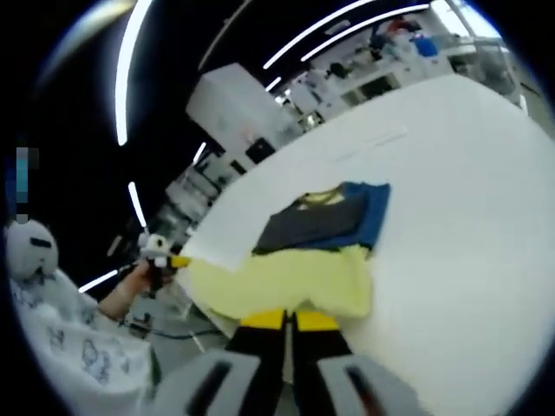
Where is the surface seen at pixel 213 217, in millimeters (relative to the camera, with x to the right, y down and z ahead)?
(-572, -52, 1368)

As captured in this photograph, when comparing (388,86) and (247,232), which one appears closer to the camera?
(247,232)

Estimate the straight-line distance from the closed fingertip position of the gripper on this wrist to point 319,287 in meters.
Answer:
0.146

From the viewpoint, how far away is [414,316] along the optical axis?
147 millimetres

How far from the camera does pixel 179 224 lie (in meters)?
5.371

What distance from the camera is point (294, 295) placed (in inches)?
11.11

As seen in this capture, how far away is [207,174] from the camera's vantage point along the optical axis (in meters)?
5.849

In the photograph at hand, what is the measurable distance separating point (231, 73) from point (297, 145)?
2.738 metres

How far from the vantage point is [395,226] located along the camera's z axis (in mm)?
249

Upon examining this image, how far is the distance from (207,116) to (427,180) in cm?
347.3

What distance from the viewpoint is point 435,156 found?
255 mm

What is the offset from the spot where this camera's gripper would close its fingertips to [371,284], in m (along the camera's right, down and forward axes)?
(0.104, 0.027, 0.090)

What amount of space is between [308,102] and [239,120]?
1.152m

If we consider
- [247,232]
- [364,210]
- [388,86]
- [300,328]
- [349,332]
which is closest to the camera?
[300,328]

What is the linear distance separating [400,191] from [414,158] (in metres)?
0.104

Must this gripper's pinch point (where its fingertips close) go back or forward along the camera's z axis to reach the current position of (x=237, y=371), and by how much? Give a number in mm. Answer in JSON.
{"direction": "back", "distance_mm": 79}

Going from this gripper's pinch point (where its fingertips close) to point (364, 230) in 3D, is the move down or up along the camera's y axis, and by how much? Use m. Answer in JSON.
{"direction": "up", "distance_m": 0.045}

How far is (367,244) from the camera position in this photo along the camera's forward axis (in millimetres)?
256

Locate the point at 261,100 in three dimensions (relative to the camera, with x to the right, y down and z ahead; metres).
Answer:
(-0.434, -2.182, 2.683)

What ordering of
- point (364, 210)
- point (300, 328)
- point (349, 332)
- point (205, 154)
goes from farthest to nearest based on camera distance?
point (205, 154) → point (364, 210) → point (349, 332) → point (300, 328)

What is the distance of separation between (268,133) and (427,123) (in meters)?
2.737

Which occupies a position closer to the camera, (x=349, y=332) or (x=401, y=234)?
(x=349, y=332)

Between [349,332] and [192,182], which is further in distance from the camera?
[192,182]

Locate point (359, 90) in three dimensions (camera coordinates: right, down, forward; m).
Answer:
(1.249, -2.264, 2.297)

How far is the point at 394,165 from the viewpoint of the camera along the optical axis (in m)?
0.334

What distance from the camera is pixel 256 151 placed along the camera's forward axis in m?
2.722

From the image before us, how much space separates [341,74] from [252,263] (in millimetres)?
5541
